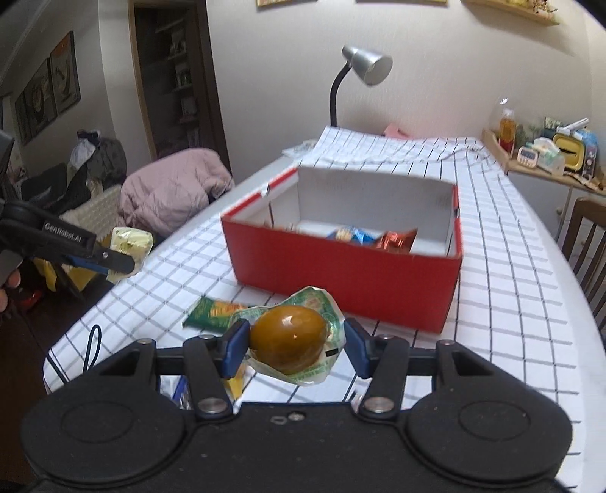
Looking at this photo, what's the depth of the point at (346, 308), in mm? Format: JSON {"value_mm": 328}
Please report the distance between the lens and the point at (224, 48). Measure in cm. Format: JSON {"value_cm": 108.8}
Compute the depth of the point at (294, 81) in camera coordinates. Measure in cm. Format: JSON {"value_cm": 109.8}
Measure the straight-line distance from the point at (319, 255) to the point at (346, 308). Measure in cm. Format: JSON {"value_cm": 8.0}
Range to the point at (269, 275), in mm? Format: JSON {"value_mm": 355}
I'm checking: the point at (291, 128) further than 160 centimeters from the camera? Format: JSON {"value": false}
